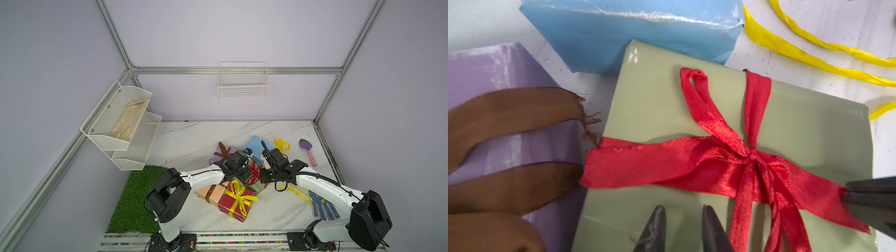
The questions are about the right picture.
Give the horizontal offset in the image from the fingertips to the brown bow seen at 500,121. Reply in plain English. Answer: I need to move sideways to line up with the brown bow seen at 500,121, and the move is 8.4 centimeters to the left.
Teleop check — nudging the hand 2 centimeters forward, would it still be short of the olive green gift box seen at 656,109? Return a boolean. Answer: true
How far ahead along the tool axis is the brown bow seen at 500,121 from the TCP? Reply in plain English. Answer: Along where the gripper points, the separation between its tips and the brown bow seen at 500,121 is 1.0 centimeters.
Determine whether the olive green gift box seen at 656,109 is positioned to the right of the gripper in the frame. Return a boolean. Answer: false
